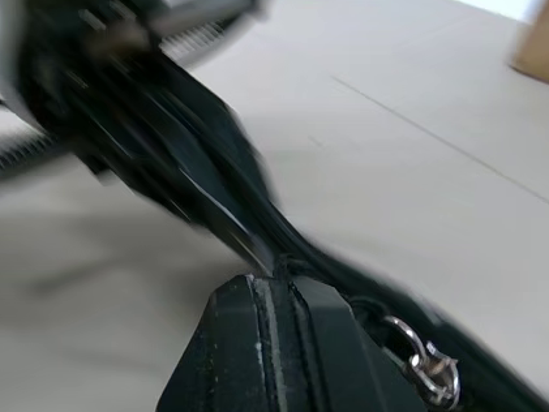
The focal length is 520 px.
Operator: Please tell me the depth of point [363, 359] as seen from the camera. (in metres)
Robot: approx. 0.067 meters
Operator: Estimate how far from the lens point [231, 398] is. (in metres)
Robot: approx. 0.060 meters
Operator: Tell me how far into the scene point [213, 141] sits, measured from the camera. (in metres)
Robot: approx. 0.144 meters
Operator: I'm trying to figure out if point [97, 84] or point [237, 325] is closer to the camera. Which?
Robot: point [237, 325]
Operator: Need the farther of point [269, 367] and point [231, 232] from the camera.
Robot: point [231, 232]
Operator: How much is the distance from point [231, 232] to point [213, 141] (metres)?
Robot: approx. 0.027 meters
